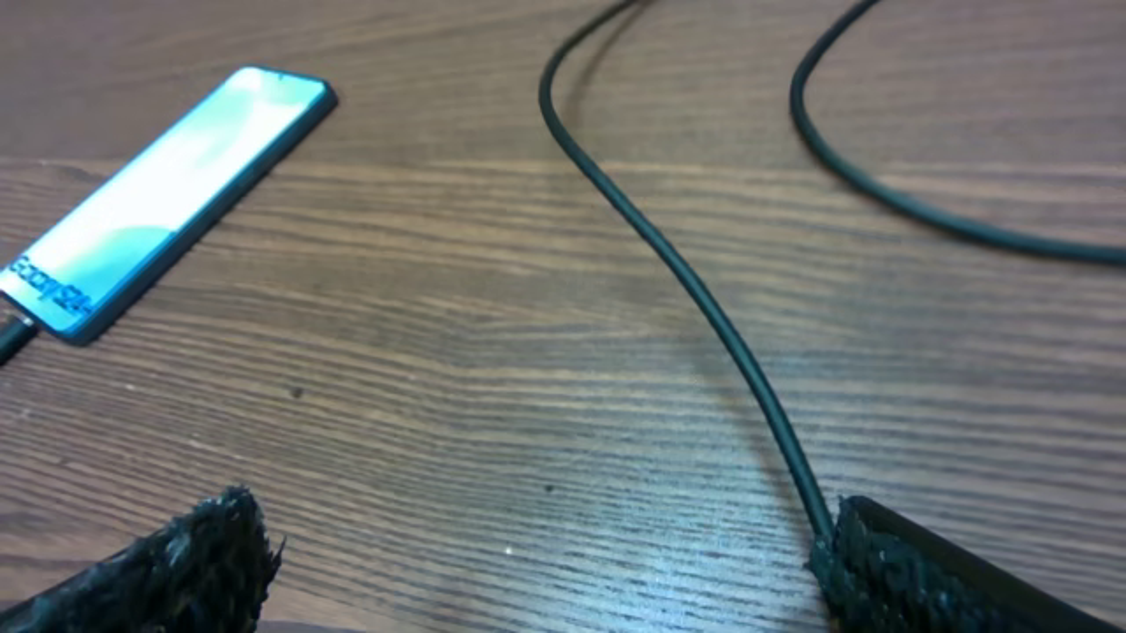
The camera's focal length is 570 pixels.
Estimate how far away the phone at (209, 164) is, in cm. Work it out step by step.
Actual size ≈ 15.8 cm
Opposite edges: (32, 318), (310, 77)
Size in the image = √((310 - 32)² + (318 - 77)²) = 368 px
Depth = focal length · actual size / size in the image = 570 · 15.8 / 368 = 24.5 cm
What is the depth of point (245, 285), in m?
0.223
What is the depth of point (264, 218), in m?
0.244
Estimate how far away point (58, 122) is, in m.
0.336
